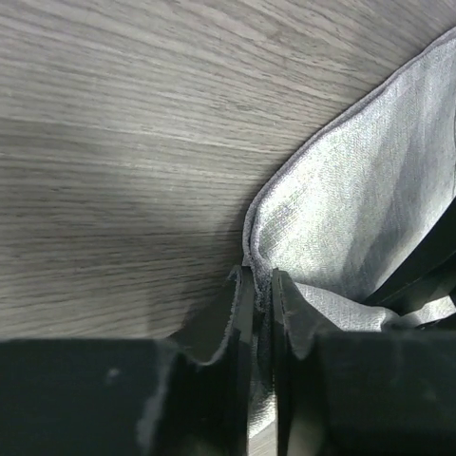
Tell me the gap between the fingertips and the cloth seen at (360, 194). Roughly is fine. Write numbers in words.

seventy-seven millimetres

